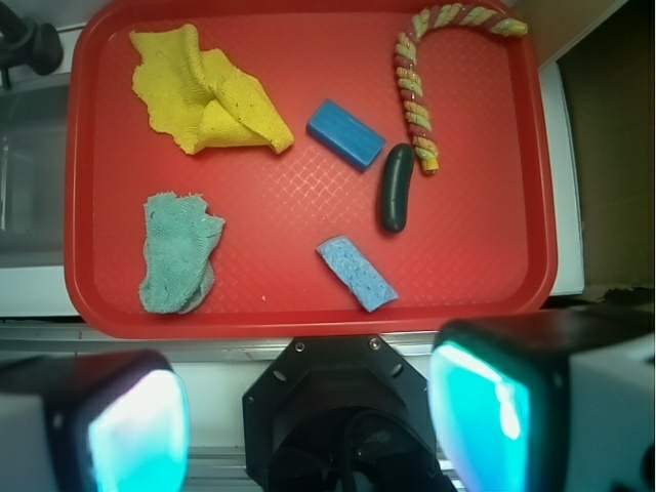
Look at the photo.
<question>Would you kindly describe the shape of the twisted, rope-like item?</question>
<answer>It is bent into a hook, much like a cane.</answer>
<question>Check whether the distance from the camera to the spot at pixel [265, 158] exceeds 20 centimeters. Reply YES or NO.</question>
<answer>YES.</answer>
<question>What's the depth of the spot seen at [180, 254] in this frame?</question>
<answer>25.8 centimeters.</answer>
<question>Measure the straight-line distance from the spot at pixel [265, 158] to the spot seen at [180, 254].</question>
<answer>10.4 centimeters.</answer>
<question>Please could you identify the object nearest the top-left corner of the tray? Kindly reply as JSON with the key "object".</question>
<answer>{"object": "yellow cloth"}</answer>
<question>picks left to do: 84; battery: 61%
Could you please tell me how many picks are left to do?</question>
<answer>84 picks</answer>
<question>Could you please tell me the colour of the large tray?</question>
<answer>The tray is red.</answer>
